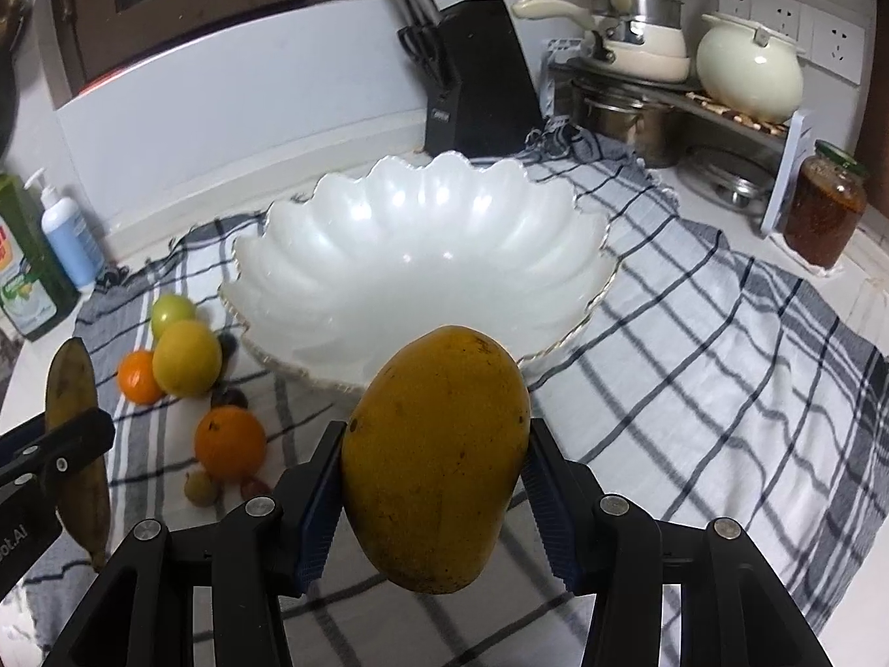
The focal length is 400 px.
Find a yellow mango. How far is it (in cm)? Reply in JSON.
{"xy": [436, 461], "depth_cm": 9.0}
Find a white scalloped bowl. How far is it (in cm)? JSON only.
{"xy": [417, 259], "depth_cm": 36.1}
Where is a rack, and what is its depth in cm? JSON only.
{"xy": [658, 89], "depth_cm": 41.1}
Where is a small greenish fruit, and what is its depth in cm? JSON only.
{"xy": [198, 487], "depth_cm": 20.0}
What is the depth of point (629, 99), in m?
0.445
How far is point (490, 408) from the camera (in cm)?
9.8
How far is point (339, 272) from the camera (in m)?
0.352
